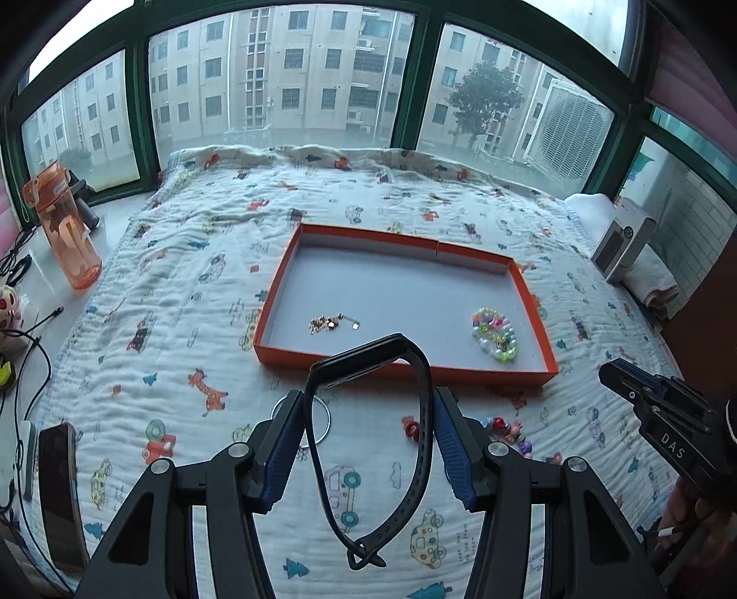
Can you tell how far point (326,184) is from the camera? Roughly is fine. Write numbers in words.
forty-eight centimetres
Tell me which of point (445,255) and point (363,155) sits nearer to the lens.
point (445,255)
Estimate depth: point (546,458). Roughly is fine. Write numbers in words.
twenty-two centimetres
So is point (190,154) further from the camera than 30 centimetres, would you say? Answer yes or no.
yes
